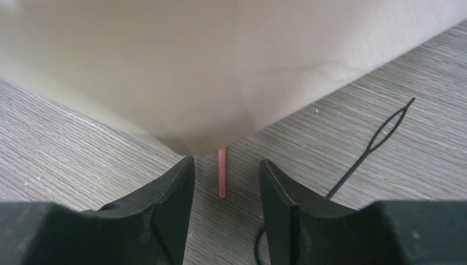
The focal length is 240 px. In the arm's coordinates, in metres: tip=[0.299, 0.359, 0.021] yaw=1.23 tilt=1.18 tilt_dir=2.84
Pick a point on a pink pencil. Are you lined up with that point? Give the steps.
Pink pencil: pixel (221, 190)
Going straight down, the gripper lands at: (226, 165)
Offset right in the image ~ -0.004 m
Offset up in the image ~ -0.016 m
Image right, in the arm's axes = (cos(yaw), sin(yaw)) = (cos(1.23), sin(1.23)) = (0.334, 0.942)
Image up, in the arm's axes = (-sin(yaw), cos(yaw)) = (-0.942, 0.334)
Move = offset right * image right + offset up * image up = -0.004 * (0.334, 0.942) + (-0.016) * (-0.942, 0.334) = (0.014, -0.009) m
New position = tip + move = (0.299, 0.359) + (0.014, -0.009) = (0.313, 0.350) m
Distance to move = sqrt(0.014**2 + (-0.009)**2) = 0.017 m
Lined up (within 0.02 m)? 0.017 < 0.02, so yes
